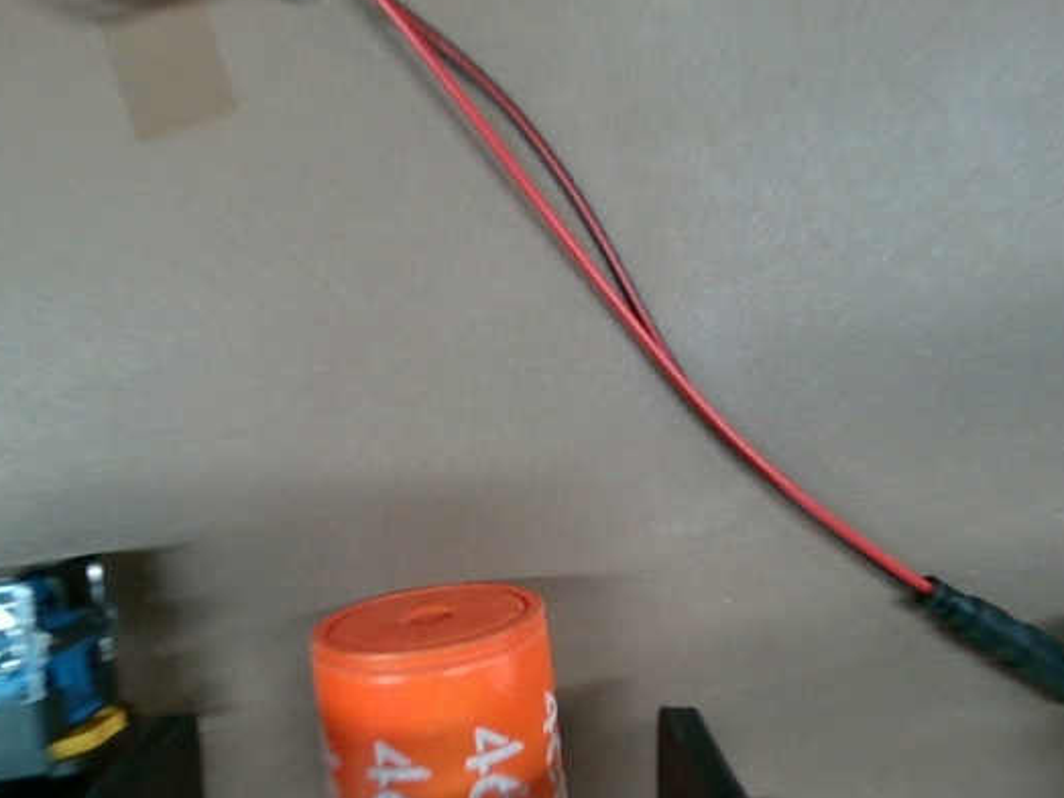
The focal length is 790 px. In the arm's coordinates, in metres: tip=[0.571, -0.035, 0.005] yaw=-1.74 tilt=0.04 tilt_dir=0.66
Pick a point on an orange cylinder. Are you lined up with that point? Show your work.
Orange cylinder: at (432, 678)
Where the gripper would land: (433, 730)
Error right in the image ≈ 0.003 m
Error up in the image ≈ 0.024 m
Image right, in the arm's axes = (cos(yaw), sin(yaw)) = (cos(-1.74), sin(-1.74)) = (-0.168, -0.986)
Image up, in the arm's axes = (-sin(yaw), cos(yaw)) = (0.986, -0.168)
Move = error right · image right + error up · image up = 0.003 · (-0.168, -0.986) + 0.024 · (0.986, -0.168) = (0.023, -0.007) m
New position = tip + move = (0.571, -0.035) + (0.023, -0.007) = (0.594, -0.042) m
Length of the move = √(0.023² + (-0.007)²) = 0.024 m
Lined up (within 0.02 m)? 0.024 ≥ 0.02, so no
